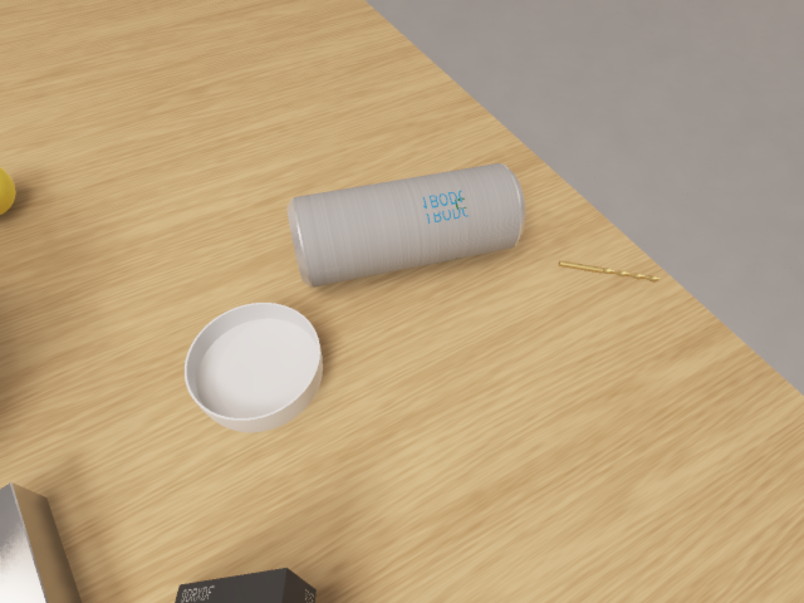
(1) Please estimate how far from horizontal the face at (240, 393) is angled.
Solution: about 0°
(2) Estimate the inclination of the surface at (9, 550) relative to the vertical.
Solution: about 90°
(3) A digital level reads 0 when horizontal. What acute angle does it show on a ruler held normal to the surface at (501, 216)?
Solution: about 35°
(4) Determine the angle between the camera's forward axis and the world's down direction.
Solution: about 35°
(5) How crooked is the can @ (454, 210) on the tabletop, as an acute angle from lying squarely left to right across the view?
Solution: about 14°
